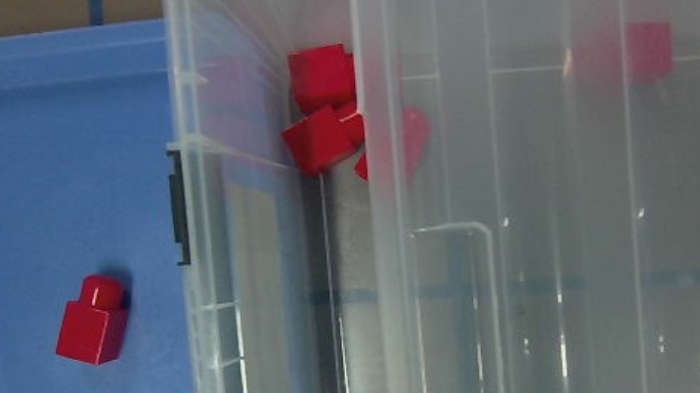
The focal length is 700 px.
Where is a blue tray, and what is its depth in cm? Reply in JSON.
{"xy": [40, 133], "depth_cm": 48.8}
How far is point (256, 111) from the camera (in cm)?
40.2
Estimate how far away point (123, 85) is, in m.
0.48
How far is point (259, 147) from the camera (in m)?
0.40
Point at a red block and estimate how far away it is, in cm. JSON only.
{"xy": [94, 322], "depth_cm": 47.0}
